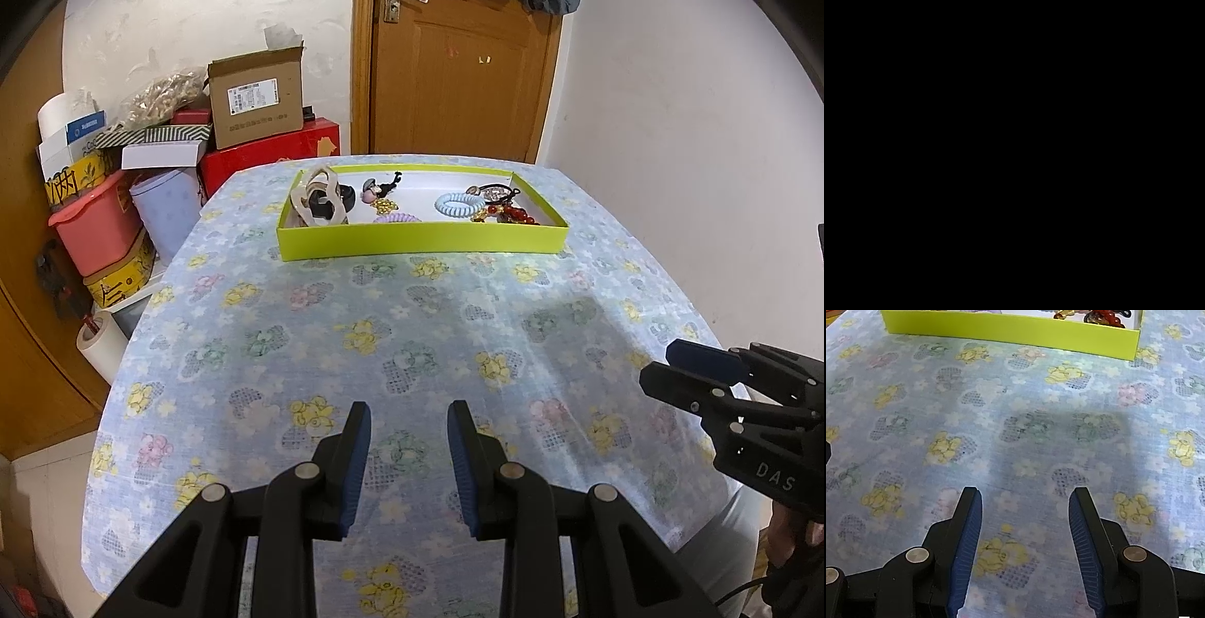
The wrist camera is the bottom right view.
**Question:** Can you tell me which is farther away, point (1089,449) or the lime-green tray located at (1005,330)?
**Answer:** lime-green tray located at (1005,330)

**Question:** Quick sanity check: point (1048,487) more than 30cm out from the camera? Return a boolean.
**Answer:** False

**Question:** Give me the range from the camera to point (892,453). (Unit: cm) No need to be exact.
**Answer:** 22

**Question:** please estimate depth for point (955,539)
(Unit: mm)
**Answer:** 89

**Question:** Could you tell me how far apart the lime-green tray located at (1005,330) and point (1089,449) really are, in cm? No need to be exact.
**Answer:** 14

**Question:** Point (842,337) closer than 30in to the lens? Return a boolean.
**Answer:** True

